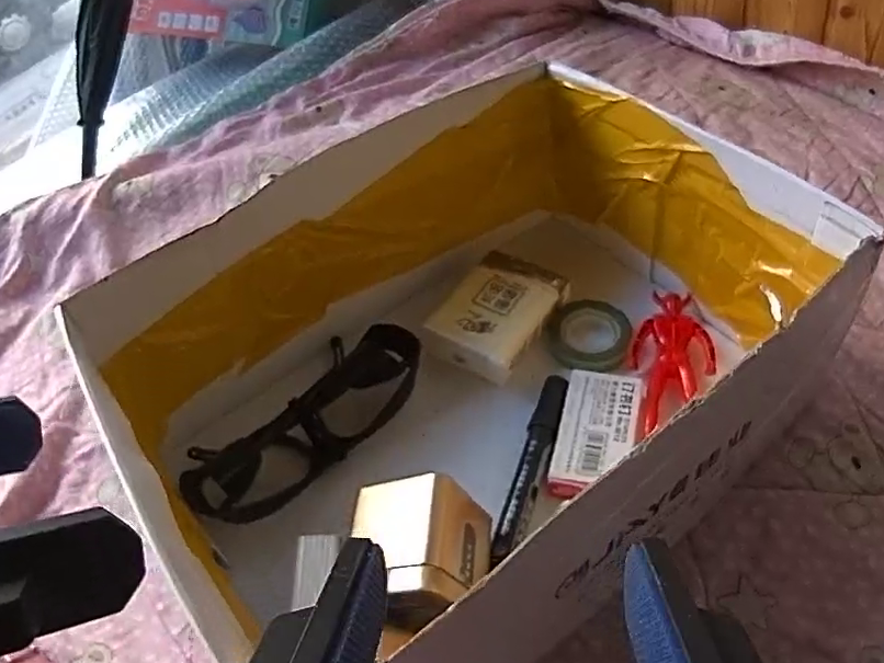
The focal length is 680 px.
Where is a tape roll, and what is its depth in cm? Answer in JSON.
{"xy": [596, 330], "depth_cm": 38.8}
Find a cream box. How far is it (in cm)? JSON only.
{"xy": [495, 308], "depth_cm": 37.5}
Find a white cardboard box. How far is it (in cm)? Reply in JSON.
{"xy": [618, 522], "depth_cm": 21.7}
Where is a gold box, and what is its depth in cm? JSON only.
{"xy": [423, 533], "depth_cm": 25.5}
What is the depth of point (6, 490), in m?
0.325
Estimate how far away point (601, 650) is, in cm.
27.6
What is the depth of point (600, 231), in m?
0.426
